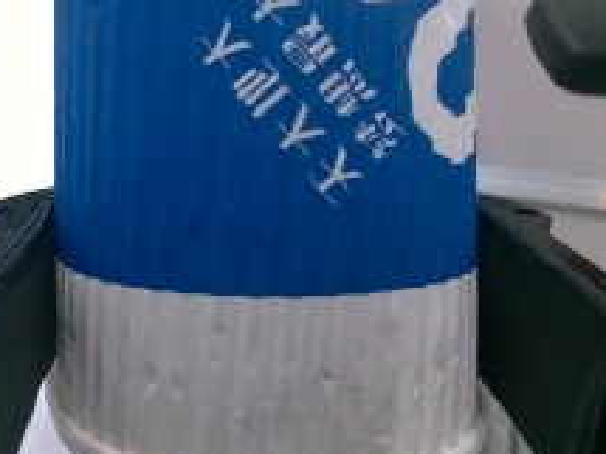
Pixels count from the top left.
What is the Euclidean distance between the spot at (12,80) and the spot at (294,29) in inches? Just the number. 13.1
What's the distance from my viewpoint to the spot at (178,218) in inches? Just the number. 2.9
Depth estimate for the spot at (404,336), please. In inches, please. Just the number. 3.1
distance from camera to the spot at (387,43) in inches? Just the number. 2.9
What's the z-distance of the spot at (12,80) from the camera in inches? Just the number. 13.6
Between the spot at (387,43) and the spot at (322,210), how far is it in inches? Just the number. 0.8
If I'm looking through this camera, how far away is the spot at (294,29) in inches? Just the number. 2.8
